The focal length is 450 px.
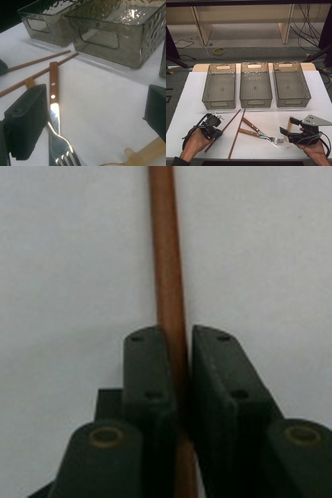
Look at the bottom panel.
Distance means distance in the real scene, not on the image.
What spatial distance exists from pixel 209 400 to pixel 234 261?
4.5cm

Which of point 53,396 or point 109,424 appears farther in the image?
point 53,396

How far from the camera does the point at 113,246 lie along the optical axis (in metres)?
0.111

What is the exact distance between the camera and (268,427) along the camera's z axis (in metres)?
0.072

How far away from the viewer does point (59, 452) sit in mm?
108

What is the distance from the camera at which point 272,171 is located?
116mm

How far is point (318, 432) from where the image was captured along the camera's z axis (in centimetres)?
7.1

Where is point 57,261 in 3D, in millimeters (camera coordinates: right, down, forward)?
(-27, -17, 110)

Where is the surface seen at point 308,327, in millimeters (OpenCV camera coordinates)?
(35, -1, 115)

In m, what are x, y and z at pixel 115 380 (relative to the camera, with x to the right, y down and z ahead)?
(-0.012, 0.012, 0.110)

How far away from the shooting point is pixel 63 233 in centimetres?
11.0

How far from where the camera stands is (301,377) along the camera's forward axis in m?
0.114

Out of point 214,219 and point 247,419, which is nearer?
point 247,419

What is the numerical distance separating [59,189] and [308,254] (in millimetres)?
64

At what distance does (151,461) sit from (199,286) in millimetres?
51

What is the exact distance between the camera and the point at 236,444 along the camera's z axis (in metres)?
0.074

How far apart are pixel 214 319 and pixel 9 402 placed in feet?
0.176

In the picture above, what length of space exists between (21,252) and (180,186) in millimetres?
43

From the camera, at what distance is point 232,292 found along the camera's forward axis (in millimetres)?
113

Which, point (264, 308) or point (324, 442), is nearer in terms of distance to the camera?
point (324, 442)
